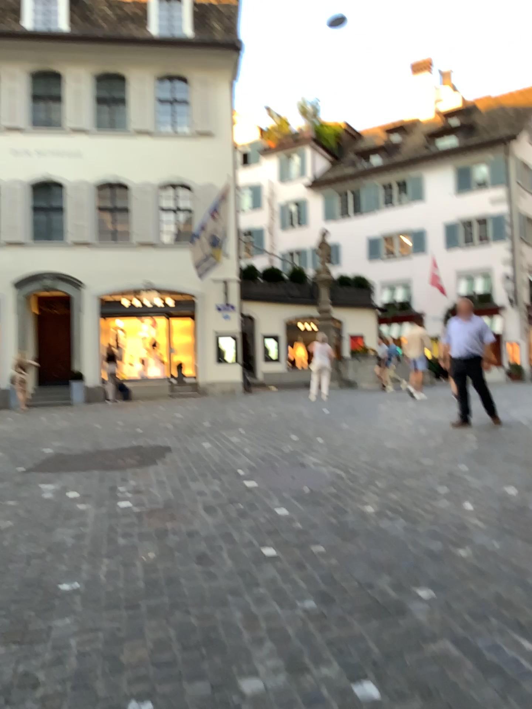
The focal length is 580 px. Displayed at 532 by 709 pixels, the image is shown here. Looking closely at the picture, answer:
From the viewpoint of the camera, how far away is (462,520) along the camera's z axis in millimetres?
4242

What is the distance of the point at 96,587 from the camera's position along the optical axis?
10.4ft

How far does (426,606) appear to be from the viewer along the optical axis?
2.96 meters

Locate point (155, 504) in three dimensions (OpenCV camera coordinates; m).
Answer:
(-0.90, 1.29, 4.77)

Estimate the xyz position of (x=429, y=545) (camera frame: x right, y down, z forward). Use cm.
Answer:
(107, 130, 379)

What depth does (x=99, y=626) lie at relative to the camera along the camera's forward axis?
274 cm

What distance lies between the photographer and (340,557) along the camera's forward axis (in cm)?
362

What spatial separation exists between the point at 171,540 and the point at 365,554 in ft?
4.24

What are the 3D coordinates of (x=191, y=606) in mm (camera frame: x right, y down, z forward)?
(-372, 1313, 2938)

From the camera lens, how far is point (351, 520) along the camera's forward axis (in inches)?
169

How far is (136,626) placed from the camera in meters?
2.74

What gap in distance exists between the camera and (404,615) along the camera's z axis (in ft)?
9.43

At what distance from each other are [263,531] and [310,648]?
153cm

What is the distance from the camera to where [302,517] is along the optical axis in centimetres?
438
